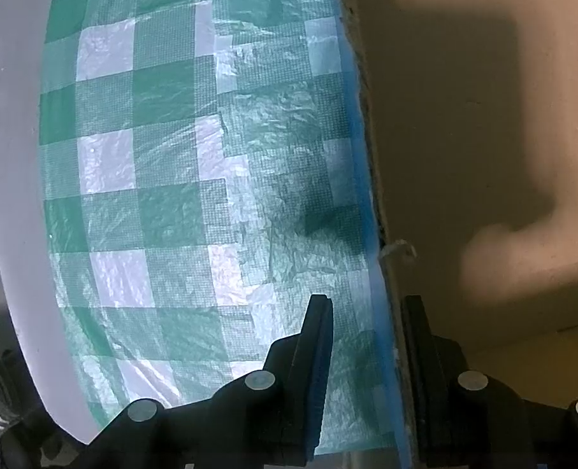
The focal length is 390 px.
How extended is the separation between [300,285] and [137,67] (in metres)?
0.132

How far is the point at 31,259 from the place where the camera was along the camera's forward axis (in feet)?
0.641

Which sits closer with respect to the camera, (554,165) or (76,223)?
(554,165)

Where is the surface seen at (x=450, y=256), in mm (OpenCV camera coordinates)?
(72, 11, 165)

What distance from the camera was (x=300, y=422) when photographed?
0.075 meters

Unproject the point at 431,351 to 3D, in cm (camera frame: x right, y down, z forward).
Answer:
(3.3, 2.9, 8.7)

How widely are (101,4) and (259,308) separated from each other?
181 millimetres

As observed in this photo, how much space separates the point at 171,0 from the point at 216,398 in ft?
0.584

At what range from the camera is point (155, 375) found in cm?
19.4

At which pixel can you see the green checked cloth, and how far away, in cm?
(160, 132), 17.4 cm

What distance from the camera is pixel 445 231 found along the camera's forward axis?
6.44 inches

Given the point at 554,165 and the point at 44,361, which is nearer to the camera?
the point at 554,165

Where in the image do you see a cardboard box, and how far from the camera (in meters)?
[556, 171], 0.153 meters

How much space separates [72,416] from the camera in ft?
0.691

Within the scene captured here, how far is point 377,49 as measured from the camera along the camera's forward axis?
0.511ft

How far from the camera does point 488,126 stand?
154 mm

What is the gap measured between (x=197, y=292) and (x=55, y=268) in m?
0.090

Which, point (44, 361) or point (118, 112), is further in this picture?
point (44, 361)

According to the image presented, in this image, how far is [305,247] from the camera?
0.173m
